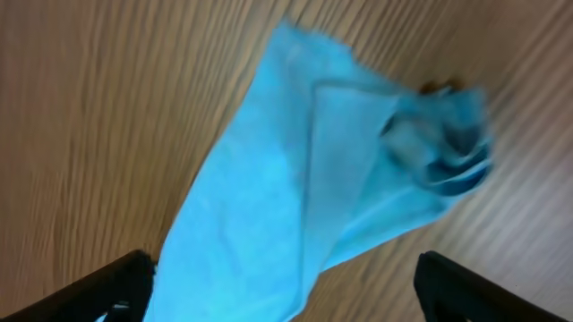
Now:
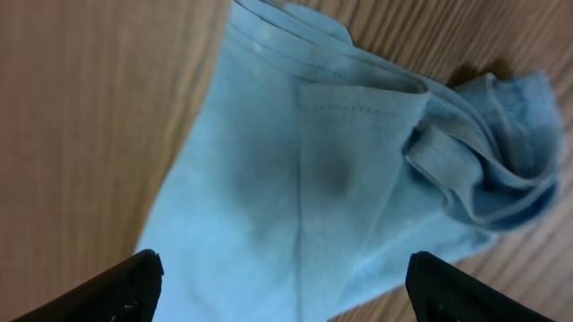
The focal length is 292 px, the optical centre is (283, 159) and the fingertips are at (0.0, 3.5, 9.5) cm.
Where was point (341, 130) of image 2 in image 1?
[341, 116]
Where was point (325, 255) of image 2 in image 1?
[322, 218]
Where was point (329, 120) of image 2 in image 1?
[333, 108]
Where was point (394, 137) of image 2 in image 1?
[374, 125]
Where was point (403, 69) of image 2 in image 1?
[387, 80]
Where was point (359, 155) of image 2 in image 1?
[351, 137]
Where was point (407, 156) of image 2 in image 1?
[384, 140]
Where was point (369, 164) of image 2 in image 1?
[357, 145]
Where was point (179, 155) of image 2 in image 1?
[223, 132]
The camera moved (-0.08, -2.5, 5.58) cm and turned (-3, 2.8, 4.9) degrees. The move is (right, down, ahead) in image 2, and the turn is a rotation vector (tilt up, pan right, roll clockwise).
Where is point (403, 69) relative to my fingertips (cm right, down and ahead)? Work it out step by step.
Same point in image 1: (387, 80)
Lens distortion: small
Corrected for the turn = (387, 80) rotated by (3, -2.8, -4.9) degrees = (365, 57)
Shift in x = 365 − 403 = -38 px
Pixels from centre = 365 − 283 = 82 px
Depth = (focal length × move right − pixels from centre × move ahead) / shift = (292 × (-0.08) − 82 × 5.58) / (-38) = (-23.36 − 457.56) / (-38) = -480.92 / (-38) = 12.7 cm
Right of the camera = (x − centre x) × depth / focal length = (403 − 283) × 12.7 / 292 = 5.2 cm
Down from the camera = (y − centre y) × depth / focal length = (69 − 159) × 12.7 / 292 = -3.9 cm
From the fingertips = (right, down, depth) − fingertips = (5.2, -3.9, 12.7) − (0.0, 3.5, 9.5) = (5.2, -7.4, 3.2) cm
Would the fingertips close on that exact spot? no
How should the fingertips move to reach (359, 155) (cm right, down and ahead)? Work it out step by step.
Same point in image 1: (351, 137)
Lens distortion: small
Corrected for the turn = (351, 137) rotated by (3, -2.8, -4.9) degrees = (334, 117)
Shift in y = 117 − 155 = -38 px
Pixels from centre = 117 − 159 = -42 px
Depth = (focal length × move down − pixels from centre × move ahead) / shift = (292 × (-2.5) − (-42) × 5.58) / (-38) = (-730 − (-234.36)) / (-38) = -495.64 / (-38) = 13.0 cm
Right of the camera = (x − centre x) × depth / focal length = (359 − 283) × 13.0 / 292 = 3.4 cm
Down from the camera = (y − centre y) × depth / focal length = (155 − 159) × 13.0 / 292 = -0.2 cm
From the fingertips = (right, down, depth) − fingertips = (3.4, -0.2, 13.0) − (0.0, 3.5, 9.5) = (3.4, -3.7, 3.5) cm
Would the fingertips close on that exact spot? no
